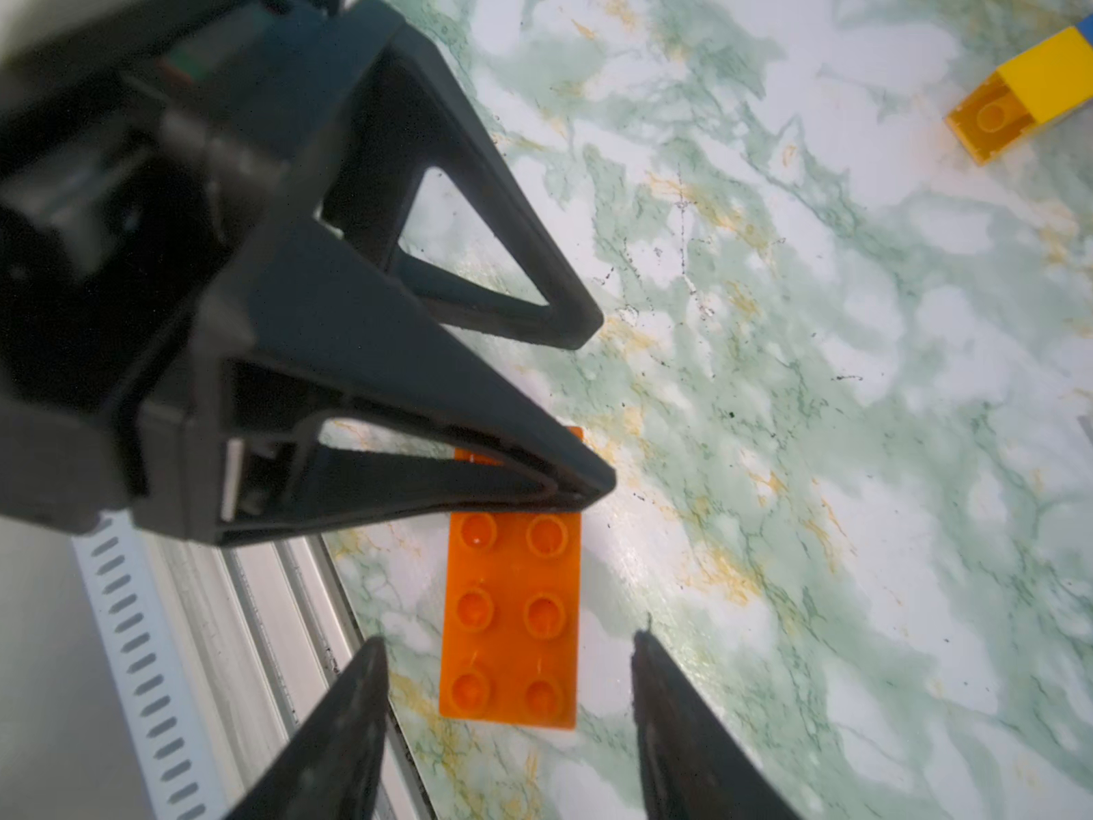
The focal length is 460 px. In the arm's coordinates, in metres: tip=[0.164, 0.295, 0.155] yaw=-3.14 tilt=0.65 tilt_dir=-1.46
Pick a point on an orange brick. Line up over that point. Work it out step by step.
Orange brick: at (514, 553)
Where the gripper would land: (522, 652)
Error right in the image: about -0.002 m
Error up in the image: about 0.019 m
Image right, in the arm's axes = (cos(yaw), sin(yaw)) = (cos(-3.14), sin(-3.14)) = (-1.000, -0.002)
Image up, in the arm's axes = (-sin(yaw), cos(yaw)) = (0.002, -1.000)
Move = error right * image right + error up * image up = -0.002 * (-1.000, -0.002) + 0.019 * (0.002, -1.000) = (0.002, -0.019) m
Target = tip + move = (0.164, 0.295) + (0.002, -0.019) = (0.166, 0.276) m
Distance to move = sqrt(0.002^2 + (-0.019)^2) = 0.019 m
Lined up before the move (within 0.02 m)? 0.019 < 0.02, so yes
